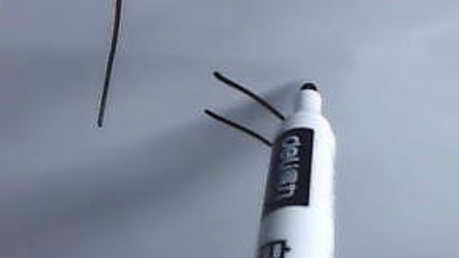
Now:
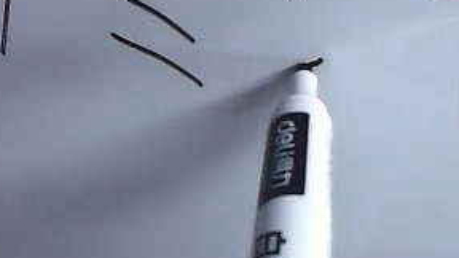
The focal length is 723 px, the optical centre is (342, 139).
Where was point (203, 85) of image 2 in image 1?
hidden
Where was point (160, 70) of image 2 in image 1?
[250, 145]
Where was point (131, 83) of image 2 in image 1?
[222, 155]
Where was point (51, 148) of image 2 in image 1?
[141, 212]
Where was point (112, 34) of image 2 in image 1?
[206, 111]
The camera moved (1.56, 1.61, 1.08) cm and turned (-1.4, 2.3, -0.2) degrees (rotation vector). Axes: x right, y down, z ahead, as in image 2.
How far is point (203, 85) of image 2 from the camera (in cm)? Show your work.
In image 1: hidden, so can't triangulate
Depth ≈ 20.5 cm
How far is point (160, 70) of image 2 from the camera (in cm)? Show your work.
In image 1: (250, 145)
Lens distortion: small
With the camera's turn undone = (250, 145) rotated by (1.4, -2.3, 0.2) degrees = (220, 127)
Shift in x = 220 - 160 = 60 px
Pixels from centre = 220 - 342 = -122 px
Depth = (focal length * move right - pixels from centre * move ahead) / shift = (723 * 1.56 - (-122) * 1.08) / 60 = (1127.88 - (-131.76)) / 60 = 1259.64 / 60 = 21.0 cm
